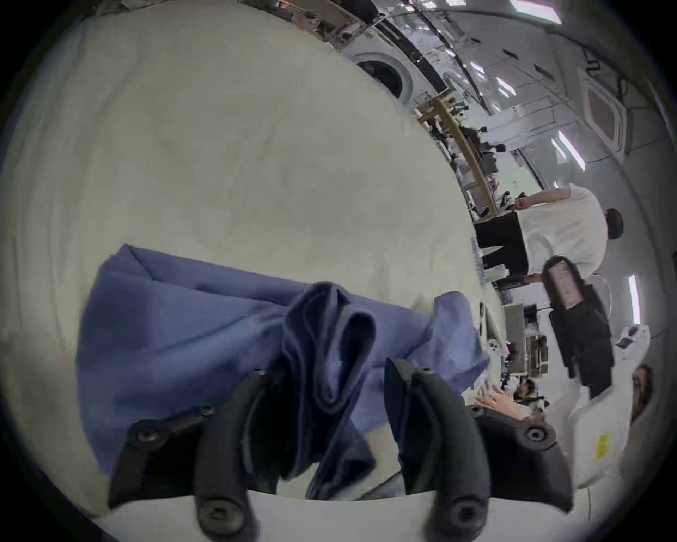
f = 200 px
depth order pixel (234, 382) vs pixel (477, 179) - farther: pixel (477, 179)
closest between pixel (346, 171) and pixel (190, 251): pixel (190, 251)
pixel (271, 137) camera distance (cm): 15
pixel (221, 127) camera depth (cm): 12
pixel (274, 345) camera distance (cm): 11
